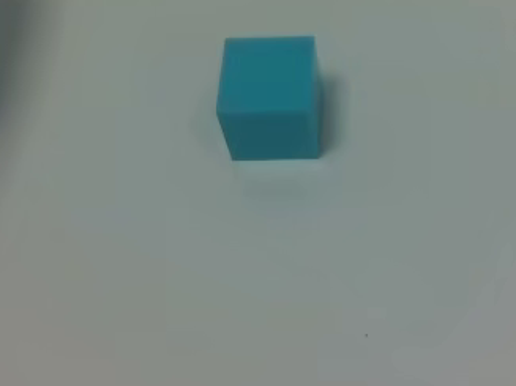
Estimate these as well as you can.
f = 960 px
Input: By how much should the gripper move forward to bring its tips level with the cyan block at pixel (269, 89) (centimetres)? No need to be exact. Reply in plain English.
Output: Depth-wise, along the approach, the cyan block at pixel (269, 89) lies in front of the fingers by 28 centimeters.
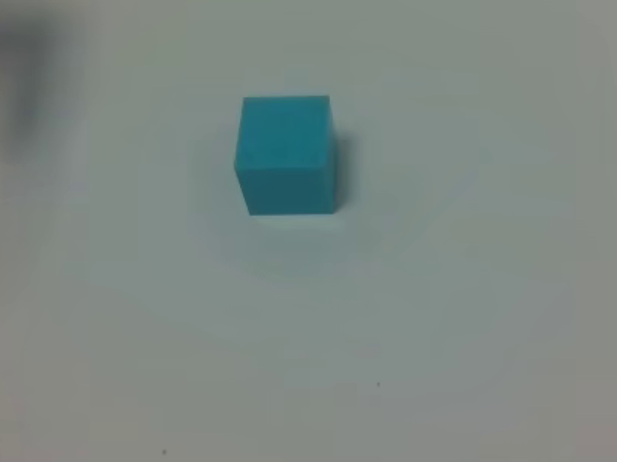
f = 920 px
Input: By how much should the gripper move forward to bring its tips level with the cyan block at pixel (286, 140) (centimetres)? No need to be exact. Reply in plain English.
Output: Depth-wise, along the approach, the cyan block at pixel (286, 140) lies in front of the fingers by 28 centimeters.
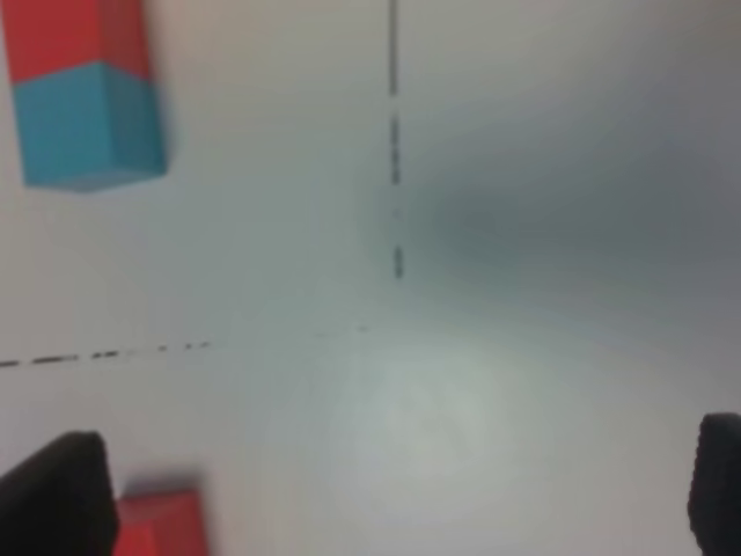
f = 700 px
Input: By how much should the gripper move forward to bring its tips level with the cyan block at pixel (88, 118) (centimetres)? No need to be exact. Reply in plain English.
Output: Depth-wise, along the approach, the cyan block at pixel (88, 118) lies in front of the fingers by 20 centimeters.
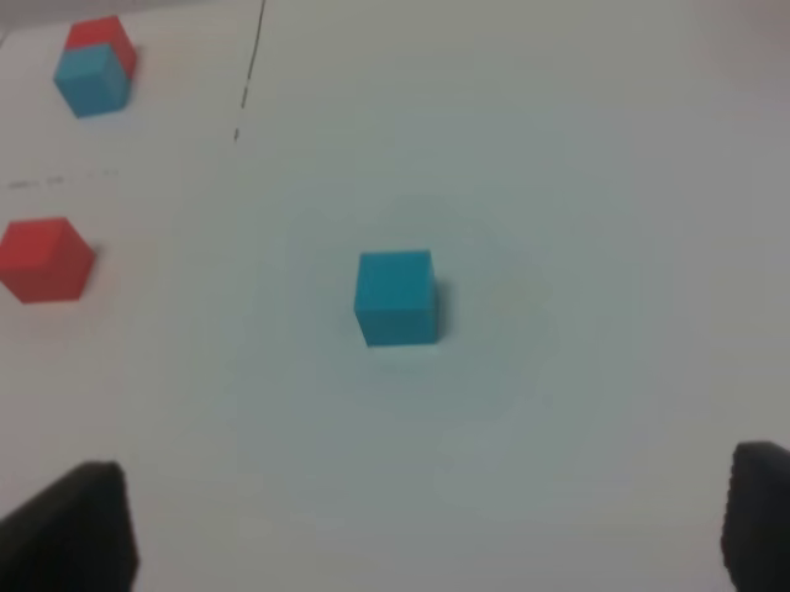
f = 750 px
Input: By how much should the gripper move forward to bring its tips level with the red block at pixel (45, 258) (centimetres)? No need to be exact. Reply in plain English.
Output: Depth-wise, along the approach, the red block at pixel (45, 258) lies in front of the fingers by 35 centimeters.
